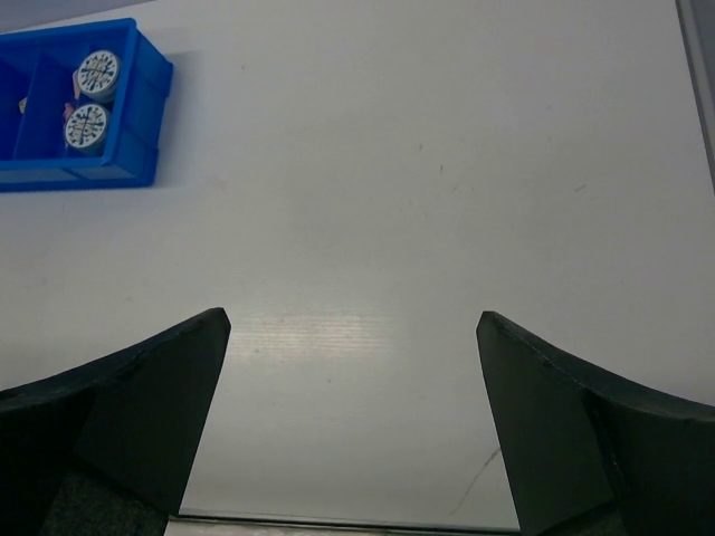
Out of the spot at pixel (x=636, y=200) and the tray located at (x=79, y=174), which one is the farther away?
The tray located at (x=79, y=174)
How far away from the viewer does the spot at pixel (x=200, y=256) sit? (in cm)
53.4 cm
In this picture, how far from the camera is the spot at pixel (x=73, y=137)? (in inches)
20.5 in
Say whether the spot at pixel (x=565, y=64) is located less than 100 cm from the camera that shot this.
Yes
